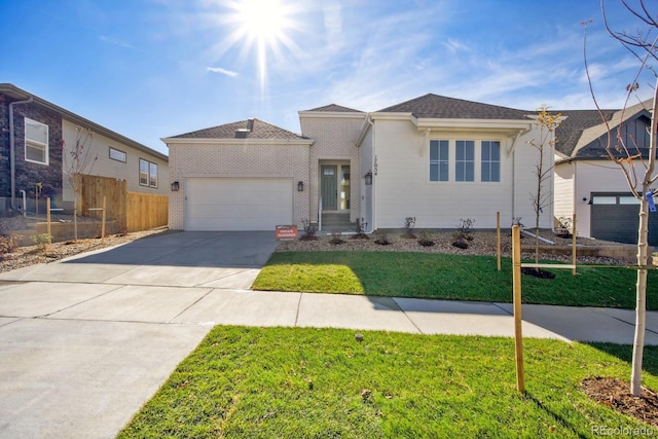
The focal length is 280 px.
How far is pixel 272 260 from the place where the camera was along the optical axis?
7027 mm

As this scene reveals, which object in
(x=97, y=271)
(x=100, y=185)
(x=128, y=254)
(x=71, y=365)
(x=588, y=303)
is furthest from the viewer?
(x=100, y=185)

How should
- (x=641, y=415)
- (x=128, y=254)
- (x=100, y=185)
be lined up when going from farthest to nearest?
1. (x=100, y=185)
2. (x=128, y=254)
3. (x=641, y=415)

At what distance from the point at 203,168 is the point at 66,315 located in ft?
31.3

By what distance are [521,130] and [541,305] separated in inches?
274

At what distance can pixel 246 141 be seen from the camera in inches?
490

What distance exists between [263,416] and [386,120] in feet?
31.2

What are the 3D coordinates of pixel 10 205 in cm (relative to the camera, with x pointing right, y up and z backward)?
(-1118, 51, -986)

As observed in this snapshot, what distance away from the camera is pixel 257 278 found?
5699mm

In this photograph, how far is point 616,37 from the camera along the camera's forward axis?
2465 millimetres

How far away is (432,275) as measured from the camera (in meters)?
5.91

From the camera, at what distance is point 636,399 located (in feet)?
7.22

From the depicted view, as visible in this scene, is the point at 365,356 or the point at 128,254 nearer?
the point at 365,356

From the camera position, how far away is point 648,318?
439 cm

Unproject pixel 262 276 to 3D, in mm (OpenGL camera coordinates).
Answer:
(-1368, -1166, -5789)

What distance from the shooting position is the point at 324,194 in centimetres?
1413

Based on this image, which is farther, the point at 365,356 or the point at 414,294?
the point at 414,294

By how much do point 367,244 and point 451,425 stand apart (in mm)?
6577

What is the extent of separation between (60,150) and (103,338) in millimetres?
13024

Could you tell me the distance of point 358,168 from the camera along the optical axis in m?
13.4

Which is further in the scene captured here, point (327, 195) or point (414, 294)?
point (327, 195)

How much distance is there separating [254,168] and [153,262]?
6592 mm

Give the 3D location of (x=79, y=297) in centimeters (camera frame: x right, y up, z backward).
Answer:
(-405, -127, -456)
